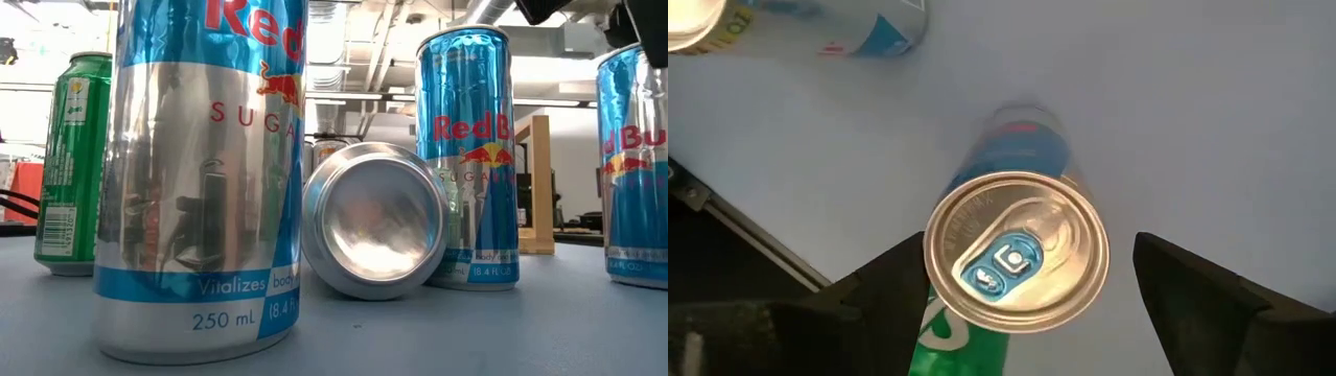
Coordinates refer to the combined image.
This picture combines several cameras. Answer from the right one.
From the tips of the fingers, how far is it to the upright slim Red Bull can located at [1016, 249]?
2.2 centimetres.
